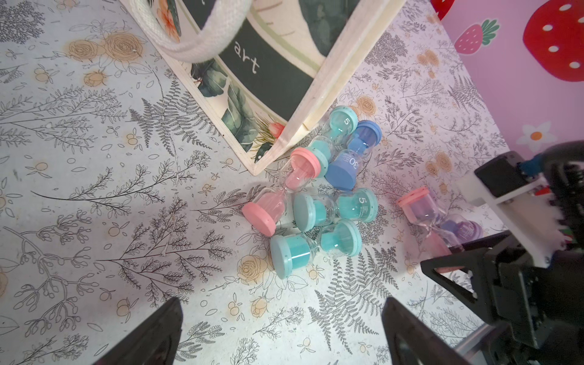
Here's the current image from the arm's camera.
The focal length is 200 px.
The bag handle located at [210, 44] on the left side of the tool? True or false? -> true
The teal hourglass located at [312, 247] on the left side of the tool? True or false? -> false
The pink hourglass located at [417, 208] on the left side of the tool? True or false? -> false
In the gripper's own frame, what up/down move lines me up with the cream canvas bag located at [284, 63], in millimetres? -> Shift 97 millimetres up.
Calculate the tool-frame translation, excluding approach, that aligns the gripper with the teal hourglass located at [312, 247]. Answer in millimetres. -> The gripper should go 31 millimetres right and 67 millimetres down.
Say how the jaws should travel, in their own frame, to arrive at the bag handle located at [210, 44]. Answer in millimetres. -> The fingertips will meet the bag handle located at [210, 44] after a gripper-frame move of 45 millimetres left, 105 millimetres up and 84 millimetres forward.
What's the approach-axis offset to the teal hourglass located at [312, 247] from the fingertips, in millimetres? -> Something like 110 millimetres.
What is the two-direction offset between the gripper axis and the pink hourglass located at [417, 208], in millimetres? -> In the end effector's frame, pointing the fingers straight at the pink hourglass located at [417, 208] calls for a shift of 190 millimetres right and 67 millimetres down.
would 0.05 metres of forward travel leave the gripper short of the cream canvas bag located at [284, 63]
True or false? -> true
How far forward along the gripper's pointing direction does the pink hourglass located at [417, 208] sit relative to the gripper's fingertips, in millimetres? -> That'd be 187 millimetres.
